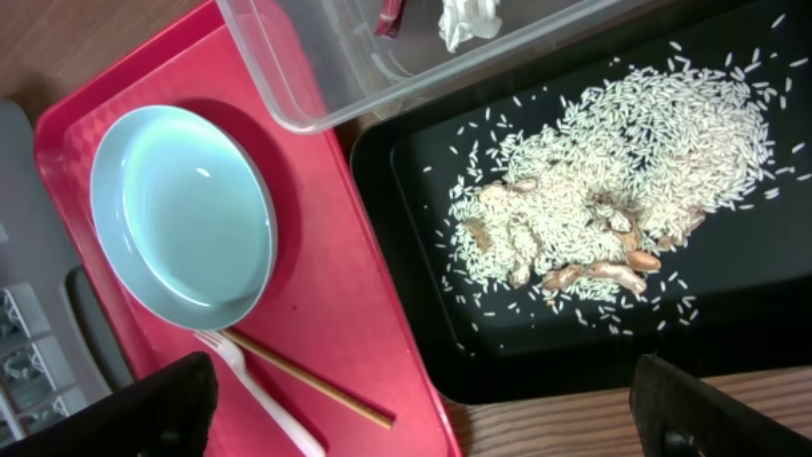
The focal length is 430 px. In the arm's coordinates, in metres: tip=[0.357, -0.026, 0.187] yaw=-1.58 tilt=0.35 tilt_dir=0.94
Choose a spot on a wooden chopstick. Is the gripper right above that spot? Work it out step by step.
Wooden chopstick: pixel (233, 336)
Where the gripper would land: (512, 206)
Error right in the image ≈ -0.231 m
Error up in the image ≈ -0.129 m
Image right, in the arm's axes = (cos(yaw), sin(yaw)) = (cos(-1.58), sin(-1.58)) = (-0.009, -1.000)
Image up, in the arm's axes = (-sin(yaw), cos(yaw)) = (1.000, -0.009)
Move = error right × image right + error up × image up = -0.231 × (-0.009, -1.000) + (-0.129) × (1.000, -0.009) = (-0.127, 0.232) m
Goal = tip + move = (0.357, -0.026) + (-0.127, 0.232) = (0.230, 0.206) m
Length of the move = √((-0.127)² + 0.232²) = 0.264 m
Lined up (within 0.02 m)? 0.264 ≥ 0.02, so no
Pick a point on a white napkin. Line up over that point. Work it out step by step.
White napkin: pixel (461, 18)
Where the gripper would land: (512, 206)
Error right in the image ≈ -0.029 m
Error up in the image ≈ 0.108 m
Image right, in the arm's axes = (cos(yaw), sin(yaw)) = (cos(-1.58), sin(-1.58)) = (-0.009, -1.000)
Image up, in the arm's axes = (-sin(yaw), cos(yaw)) = (1.000, -0.009)
Move = error right × image right + error up × image up = -0.029 × (-0.009, -1.000) + 0.108 × (1.000, -0.009) = (0.108, 0.028) m
Goal = tip + move = (0.357, -0.026) + (0.108, 0.028) = (0.465, 0.002) m
Length of the move = √(0.108² + 0.028²) = 0.112 m
Already lined up (within 0.02 m)? 0.112 ≥ 0.02, so no
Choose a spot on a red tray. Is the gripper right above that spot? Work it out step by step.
Red tray: pixel (325, 317)
Where the gripper would land: (512, 206)
Error right in the image ≈ -0.141 m
Error up in the image ≈ -0.099 m
Image right, in the arm's axes = (cos(yaw), sin(yaw)) = (cos(-1.58), sin(-1.58)) = (-0.009, -1.000)
Image up, in the arm's axes = (-sin(yaw), cos(yaw)) = (1.000, -0.009)
Move = error right × image right + error up × image up = -0.141 × (-0.009, -1.000) + (-0.099) × (1.000, -0.009) = (-0.098, 0.142) m
Goal = tip + move = (0.357, -0.026) + (-0.098, 0.142) = (0.259, 0.116) m
Length of the move = √((-0.098)² + 0.142²) = 0.173 m
Lined up (within 0.02 m)? 0.173 ≥ 0.02, so no
